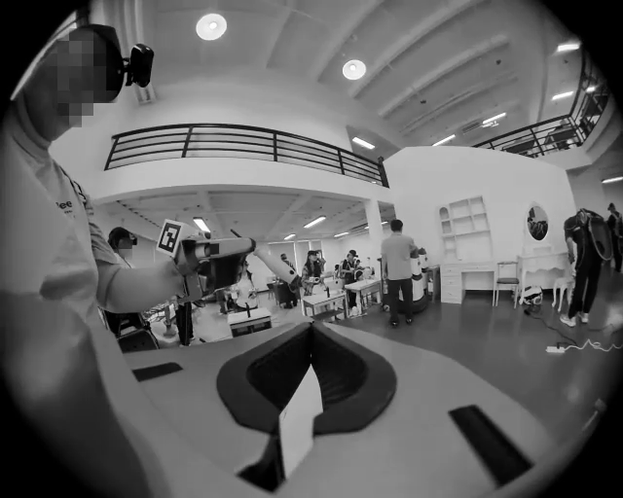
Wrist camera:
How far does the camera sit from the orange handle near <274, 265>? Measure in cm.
25

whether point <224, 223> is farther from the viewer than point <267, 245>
nope

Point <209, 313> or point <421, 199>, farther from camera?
point <209, 313>

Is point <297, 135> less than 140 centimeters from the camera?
nope

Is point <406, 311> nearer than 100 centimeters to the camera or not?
nope

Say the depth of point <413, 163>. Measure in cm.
281

